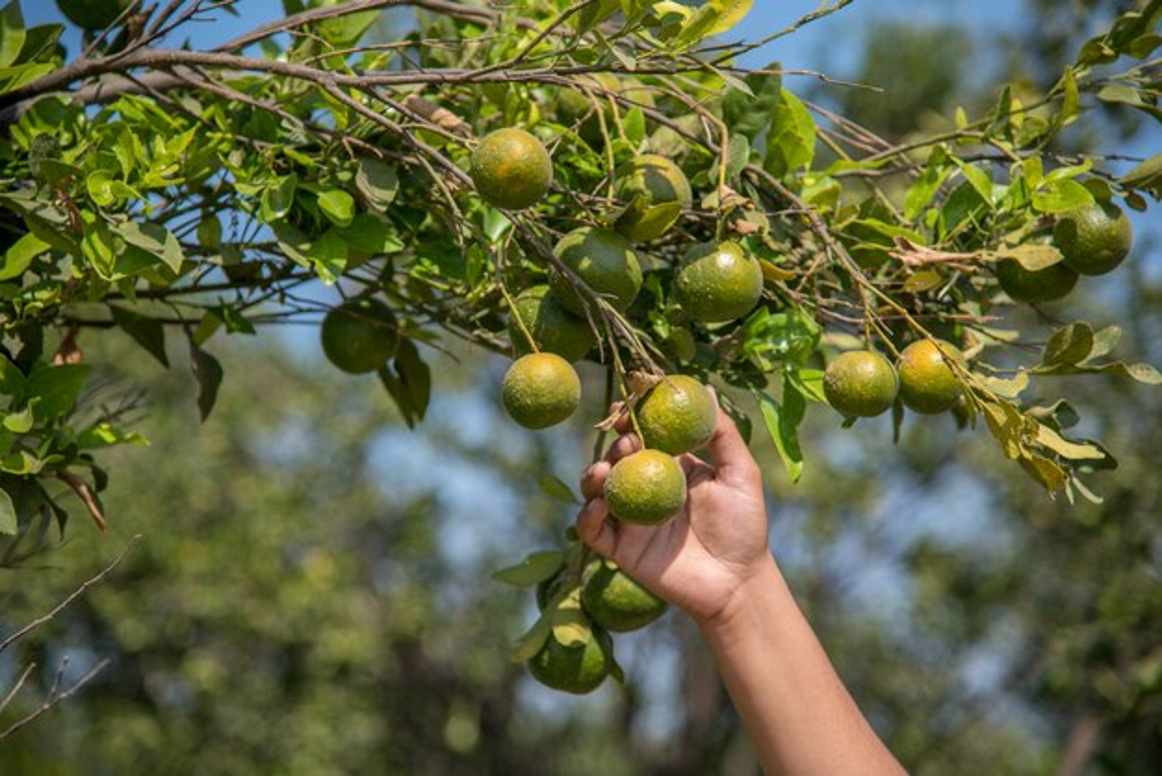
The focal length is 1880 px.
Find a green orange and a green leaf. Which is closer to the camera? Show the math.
Green orange: at (596, 268), depth ≈ 128.2 cm
Green leaf: at (786, 426), depth ≈ 145.2 cm
Comparison: 128.2 < 145.2
Closer to the camera: green orange
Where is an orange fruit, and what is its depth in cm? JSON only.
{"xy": [719, 283], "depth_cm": 129.4}
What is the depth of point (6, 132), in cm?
141.1
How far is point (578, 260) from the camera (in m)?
1.29
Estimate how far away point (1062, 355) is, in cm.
136.4
